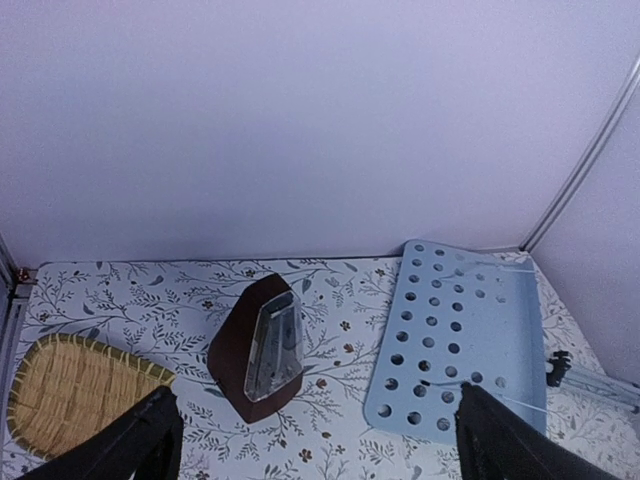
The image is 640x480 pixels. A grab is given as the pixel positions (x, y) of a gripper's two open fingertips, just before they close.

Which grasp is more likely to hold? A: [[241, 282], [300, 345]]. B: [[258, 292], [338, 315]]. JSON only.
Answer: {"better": "A", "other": "slips"}

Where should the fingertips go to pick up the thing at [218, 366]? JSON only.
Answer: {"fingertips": [[225, 301], [309, 323]]}

